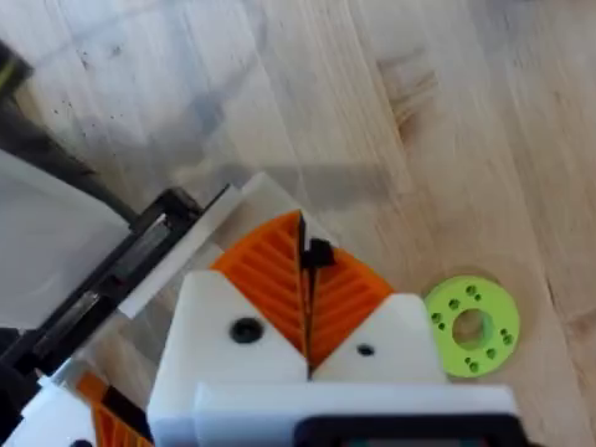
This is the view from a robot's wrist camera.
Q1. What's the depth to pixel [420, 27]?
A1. 38.2 cm.

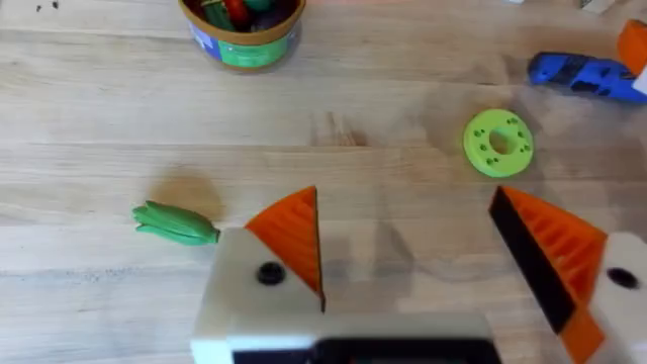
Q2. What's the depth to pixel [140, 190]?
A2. 41.5 cm.

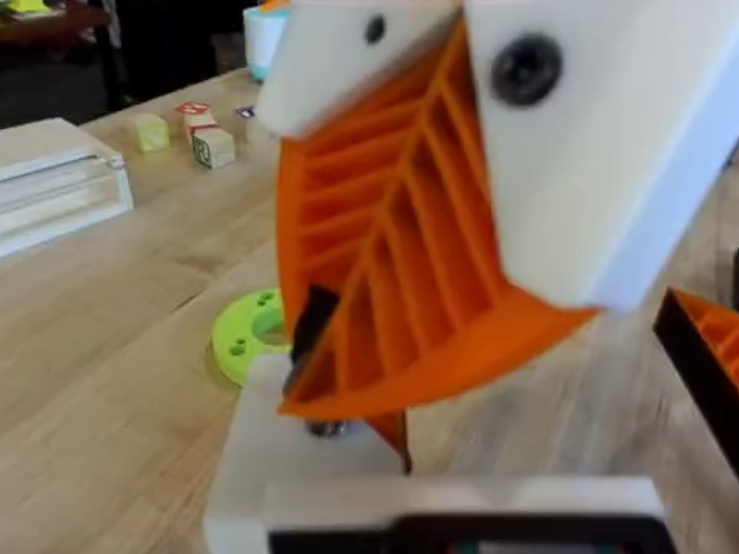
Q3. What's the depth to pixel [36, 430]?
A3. 33.1 cm.

